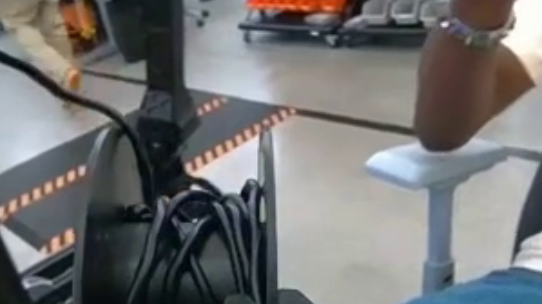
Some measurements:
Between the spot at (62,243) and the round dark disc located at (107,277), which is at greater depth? spot at (62,243)
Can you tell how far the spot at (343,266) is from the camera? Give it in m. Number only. 1.837
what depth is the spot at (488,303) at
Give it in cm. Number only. 69.4
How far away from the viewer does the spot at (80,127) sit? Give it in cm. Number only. 325.3
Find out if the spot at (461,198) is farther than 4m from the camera No.
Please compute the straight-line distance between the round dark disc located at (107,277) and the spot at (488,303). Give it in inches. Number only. 26.0
